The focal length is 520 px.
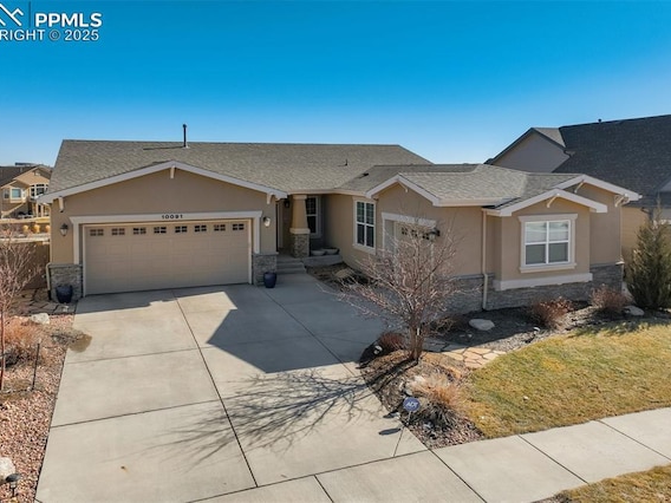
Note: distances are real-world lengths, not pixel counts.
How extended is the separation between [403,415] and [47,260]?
12950mm

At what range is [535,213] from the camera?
1372 centimetres

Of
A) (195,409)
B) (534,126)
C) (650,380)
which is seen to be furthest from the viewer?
(534,126)

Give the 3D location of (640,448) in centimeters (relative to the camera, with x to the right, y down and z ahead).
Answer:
(412, 265, 708)

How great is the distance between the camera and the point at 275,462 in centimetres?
650

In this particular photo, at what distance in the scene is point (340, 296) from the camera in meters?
15.0

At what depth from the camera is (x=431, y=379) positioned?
874cm

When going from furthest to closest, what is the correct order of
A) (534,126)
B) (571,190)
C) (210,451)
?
(534,126) > (571,190) > (210,451)

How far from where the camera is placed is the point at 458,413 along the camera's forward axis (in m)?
7.77

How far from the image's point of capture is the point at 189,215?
16.0 meters

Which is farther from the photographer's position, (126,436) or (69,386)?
(69,386)

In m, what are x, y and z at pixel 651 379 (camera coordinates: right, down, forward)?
(5.71, 2.32, 9.48)

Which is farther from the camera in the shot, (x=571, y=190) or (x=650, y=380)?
(x=571, y=190)

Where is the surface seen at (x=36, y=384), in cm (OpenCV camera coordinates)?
(-492, 218, 856)

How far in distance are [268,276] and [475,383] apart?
29.0 ft

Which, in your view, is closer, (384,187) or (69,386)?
(69,386)

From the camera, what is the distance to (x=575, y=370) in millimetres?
9804

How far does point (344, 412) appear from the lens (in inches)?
312

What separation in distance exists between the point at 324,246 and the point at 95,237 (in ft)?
30.2

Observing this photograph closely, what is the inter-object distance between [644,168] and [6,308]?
2214cm

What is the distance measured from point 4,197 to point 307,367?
58745 millimetres

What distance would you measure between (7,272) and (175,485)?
6.57 m

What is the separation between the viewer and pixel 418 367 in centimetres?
957
